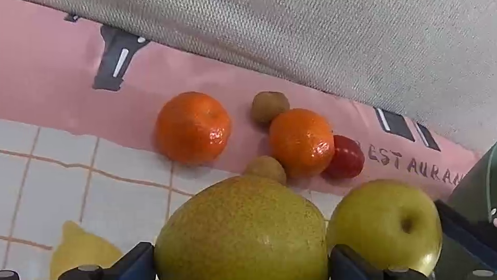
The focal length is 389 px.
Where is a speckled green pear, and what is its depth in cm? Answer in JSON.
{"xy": [241, 254], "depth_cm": 11.4}
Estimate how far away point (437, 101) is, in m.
0.376
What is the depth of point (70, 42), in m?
0.253
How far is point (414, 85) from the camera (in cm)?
36.1
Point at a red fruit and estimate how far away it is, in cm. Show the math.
Pixel: (344, 156)
Opposite edges: (339, 181), (352, 140)
Size in the image = sqrt((352 - 339)**2 + (181 - 140)**2) = 43 px
True size ~ 3.1 cm
Depth = focal length * true size / size in the image = 389 * 3.1 / 43 = 28.0 cm
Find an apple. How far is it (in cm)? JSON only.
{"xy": [385, 224], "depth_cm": 16.3}
